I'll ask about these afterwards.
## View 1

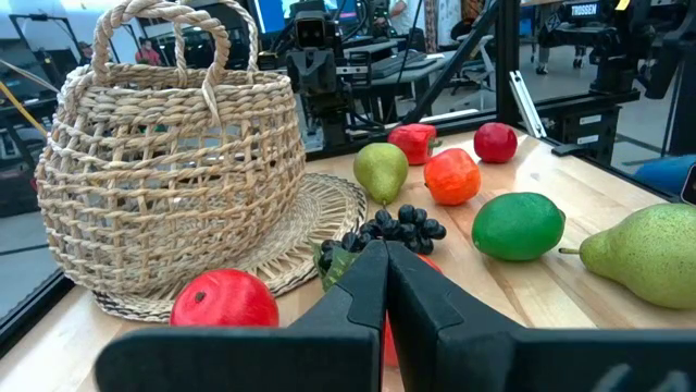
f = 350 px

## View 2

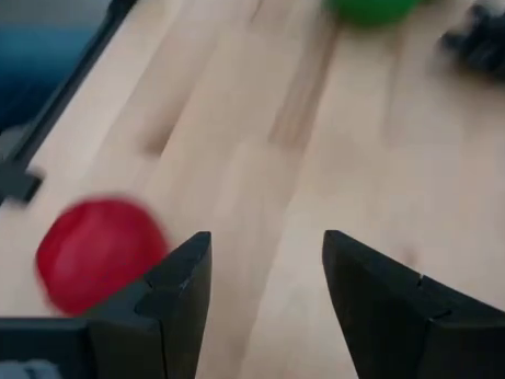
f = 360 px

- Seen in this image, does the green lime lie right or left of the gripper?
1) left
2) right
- 2)
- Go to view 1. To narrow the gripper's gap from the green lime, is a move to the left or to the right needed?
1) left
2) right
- 2)
